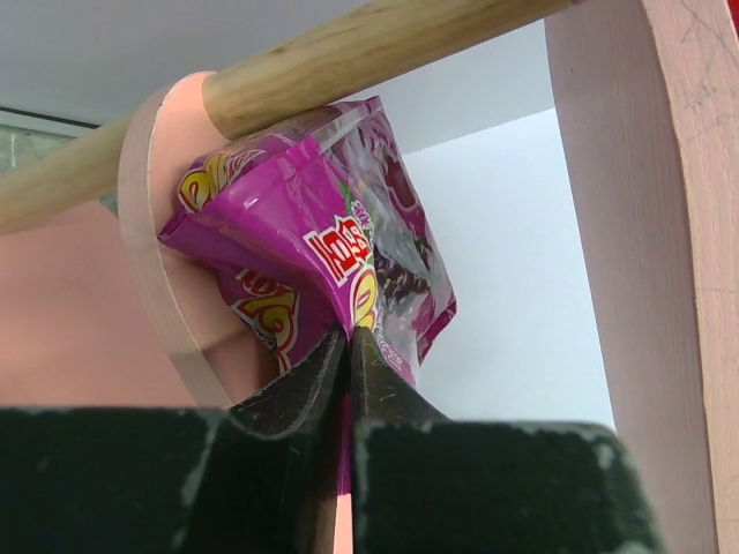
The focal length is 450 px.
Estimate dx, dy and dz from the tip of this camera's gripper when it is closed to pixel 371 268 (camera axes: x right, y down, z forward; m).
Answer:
(0.007, -0.022, 0.007)

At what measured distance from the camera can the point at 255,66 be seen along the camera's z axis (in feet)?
0.63

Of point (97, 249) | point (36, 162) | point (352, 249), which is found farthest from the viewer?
point (97, 249)

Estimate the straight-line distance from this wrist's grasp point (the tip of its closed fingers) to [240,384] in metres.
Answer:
0.05

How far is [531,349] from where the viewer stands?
665mm

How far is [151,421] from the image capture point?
0.111 ft

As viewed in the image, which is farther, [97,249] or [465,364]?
[465,364]

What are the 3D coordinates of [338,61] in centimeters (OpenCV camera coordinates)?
(-1.2, -8.7, 17.9)

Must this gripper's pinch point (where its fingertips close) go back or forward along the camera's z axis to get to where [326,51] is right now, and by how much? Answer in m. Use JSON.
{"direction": "forward", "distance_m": 0.030}

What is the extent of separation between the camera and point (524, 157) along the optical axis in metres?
0.63

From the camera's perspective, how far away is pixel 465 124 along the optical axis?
0.61m

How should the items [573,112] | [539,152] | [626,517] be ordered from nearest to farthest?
[626,517] → [573,112] → [539,152]

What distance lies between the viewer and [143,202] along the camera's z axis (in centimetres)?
15.7

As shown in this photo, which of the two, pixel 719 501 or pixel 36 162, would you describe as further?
pixel 36 162

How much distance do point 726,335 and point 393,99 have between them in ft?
1.42

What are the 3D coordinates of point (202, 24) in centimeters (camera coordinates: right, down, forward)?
(-10.8, -16.7, 29.2)

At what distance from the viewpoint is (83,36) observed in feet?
0.88

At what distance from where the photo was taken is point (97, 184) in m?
0.23

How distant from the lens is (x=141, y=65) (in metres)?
0.32

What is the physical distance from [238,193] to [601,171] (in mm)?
151

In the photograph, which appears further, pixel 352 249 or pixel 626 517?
pixel 352 249

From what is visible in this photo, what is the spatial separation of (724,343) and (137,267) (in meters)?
0.18

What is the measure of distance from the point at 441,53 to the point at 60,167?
0.20 m

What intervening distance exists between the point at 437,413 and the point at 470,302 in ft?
2.02

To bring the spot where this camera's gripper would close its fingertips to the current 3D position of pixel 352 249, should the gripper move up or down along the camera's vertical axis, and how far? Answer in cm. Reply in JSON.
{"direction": "up", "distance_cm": 2.8}

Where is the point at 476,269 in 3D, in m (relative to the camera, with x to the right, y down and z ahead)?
(0.160, -0.015, 0.669)

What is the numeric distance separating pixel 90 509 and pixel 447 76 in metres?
0.49
